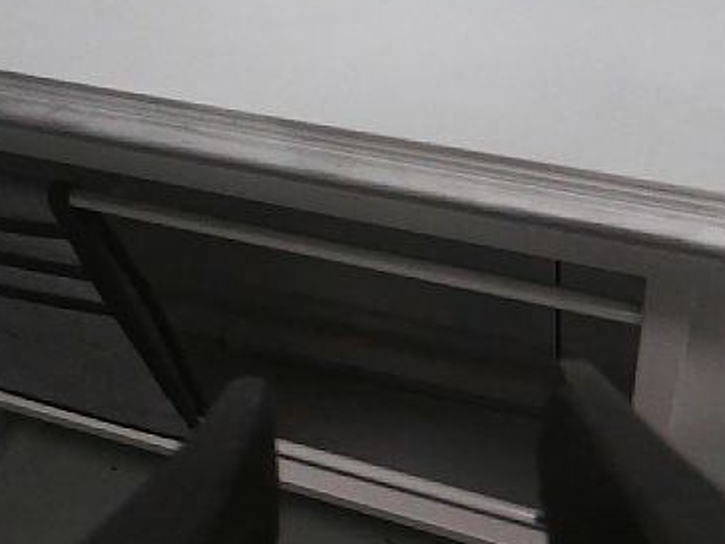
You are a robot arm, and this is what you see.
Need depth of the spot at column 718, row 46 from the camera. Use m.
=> 0.283 metres
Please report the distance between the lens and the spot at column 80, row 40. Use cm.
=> 37.1 centimetres
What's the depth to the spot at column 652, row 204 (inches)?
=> 12.2 inches
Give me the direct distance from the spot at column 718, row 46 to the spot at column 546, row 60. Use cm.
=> 5.2 centimetres
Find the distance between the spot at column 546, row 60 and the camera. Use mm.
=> 306 millimetres
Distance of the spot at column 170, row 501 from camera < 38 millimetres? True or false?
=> false
